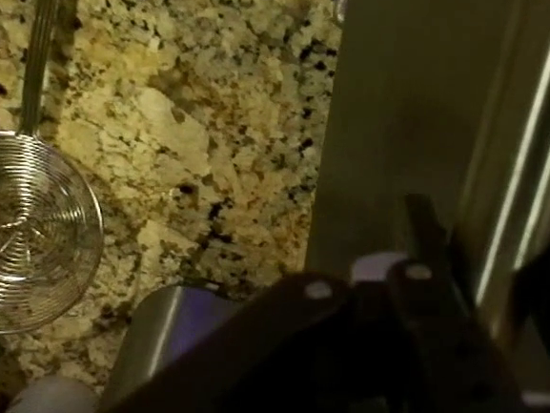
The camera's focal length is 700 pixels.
### please estimate depth for point 240,17
~46.6 centimeters.

### please estimate depth for point 104,381
~61.7 centimeters.

### please estimate depth for point 133,316
~54.5 centimeters.

